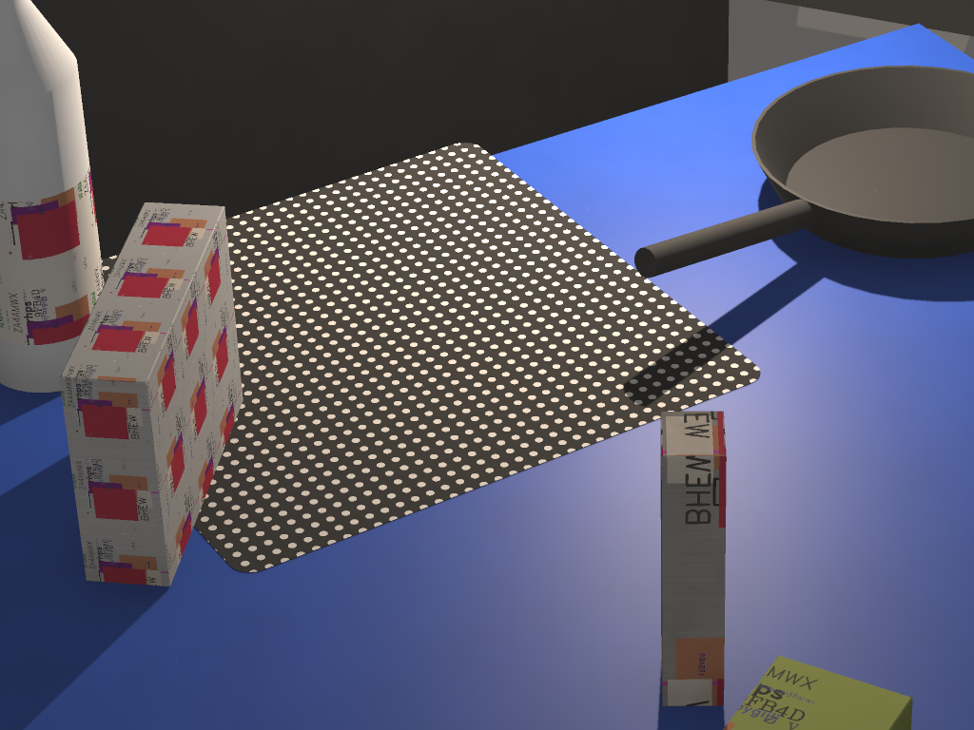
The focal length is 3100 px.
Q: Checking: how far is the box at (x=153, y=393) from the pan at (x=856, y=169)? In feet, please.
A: 2.3 ft
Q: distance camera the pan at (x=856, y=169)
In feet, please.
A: 7.8 ft
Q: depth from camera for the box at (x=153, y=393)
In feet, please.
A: 6.3 ft
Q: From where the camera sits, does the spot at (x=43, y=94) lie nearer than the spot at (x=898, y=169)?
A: yes
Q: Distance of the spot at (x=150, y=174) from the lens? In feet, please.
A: 8.7 ft
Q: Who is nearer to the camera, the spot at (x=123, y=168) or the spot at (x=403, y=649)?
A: the spot at (x=403, y=649)
